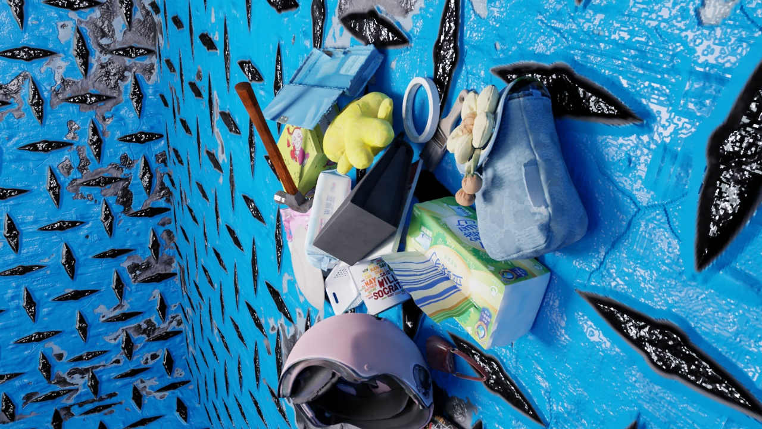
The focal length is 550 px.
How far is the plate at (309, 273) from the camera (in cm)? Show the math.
Opposite edges: (294, 231), (322, 311)
Physical span: about 18.2 cm
Apparent span = sqrt((322 - 294)^2 + (311 - 231)^2) = 85 px
Depth = focal length * physical span / apparent span = 550 * 18.2 / 85 = 117.8 cm
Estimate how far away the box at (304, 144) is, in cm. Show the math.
Opposite edges: (335, 104), (306, 196)
Physical span: about 19.2 cm
Apparent span = sqrt((335 - 306)^2 + (196 - 104)^2) = 96 px
Depth = focal length * physical span / apparent span = 550 * 19.2 / 96 = 110.0 cm
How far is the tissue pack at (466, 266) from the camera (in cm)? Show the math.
Opposite edges: (408, 229), (531, 326)
Physical span: about 19.9 cm
Apparent span = sqrt((531 - 408)^2 + (326 - 229)^2) = 157 px
Depth = focal length * physical span / apparent span = 550 * 19.9 / 157 = 69.7 cm
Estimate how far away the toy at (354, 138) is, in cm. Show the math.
Opposite edges: (391, 98), (334, 162)
Physical span: about 13.1 cm
Apparent span = sqrt((391 - 334)^2 + (162 - 98)^2) = 86 px
Depth = focal length * physical span / apparent span = 550 * 13.1 / 86 = 83.8 cm
